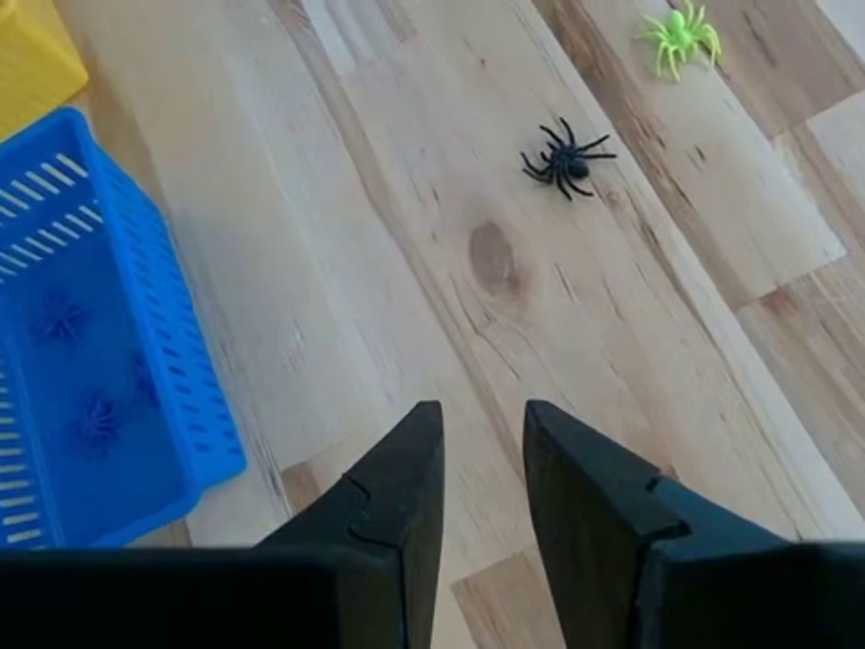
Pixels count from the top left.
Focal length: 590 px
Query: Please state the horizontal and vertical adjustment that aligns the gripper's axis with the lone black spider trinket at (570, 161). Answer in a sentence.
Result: Shift 4.2 centimetres right and 3.5 centimetres up.
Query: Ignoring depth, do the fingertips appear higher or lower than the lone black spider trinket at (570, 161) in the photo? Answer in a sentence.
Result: The fingertips are lower in the photo.
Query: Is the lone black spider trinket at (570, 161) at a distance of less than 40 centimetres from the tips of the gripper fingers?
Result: yes
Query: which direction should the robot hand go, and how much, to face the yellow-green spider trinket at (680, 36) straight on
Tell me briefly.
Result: About 8.5 centimetres right and 8.1 centimetres up.
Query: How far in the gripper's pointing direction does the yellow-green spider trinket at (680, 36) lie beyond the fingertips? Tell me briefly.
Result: Approx. 15.6 centimetres.
